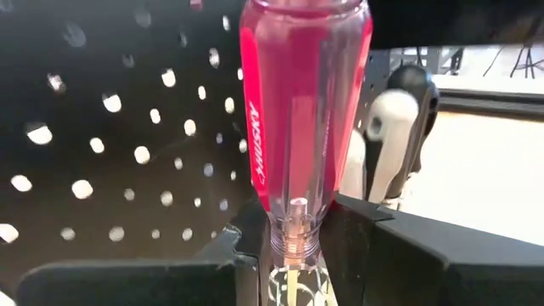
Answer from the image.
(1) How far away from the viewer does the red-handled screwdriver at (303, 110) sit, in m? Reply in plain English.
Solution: Maybe 0.059 meters.
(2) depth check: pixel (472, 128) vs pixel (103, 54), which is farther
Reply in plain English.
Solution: I'd go with pixel (472, 128).
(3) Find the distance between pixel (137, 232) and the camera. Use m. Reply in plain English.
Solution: 0.124 meters from the camera.
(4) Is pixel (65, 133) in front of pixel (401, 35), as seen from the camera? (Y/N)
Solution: Y
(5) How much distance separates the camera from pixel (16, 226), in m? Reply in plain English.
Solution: 0.092 meters, roughly.
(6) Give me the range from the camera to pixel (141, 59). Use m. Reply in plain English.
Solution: It's about 0.108 meters away.
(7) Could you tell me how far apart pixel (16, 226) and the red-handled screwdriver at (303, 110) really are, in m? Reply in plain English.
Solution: Roughly 0.105 meters.
